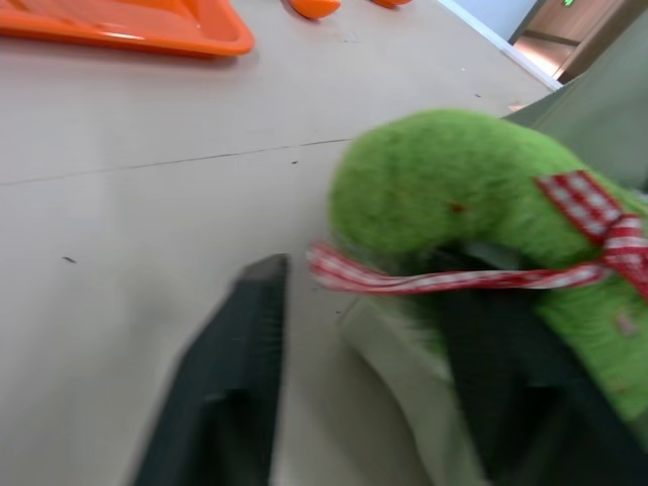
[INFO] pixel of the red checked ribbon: (567, 193)
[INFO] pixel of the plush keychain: (456, 193)
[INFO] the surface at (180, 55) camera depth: 254mm
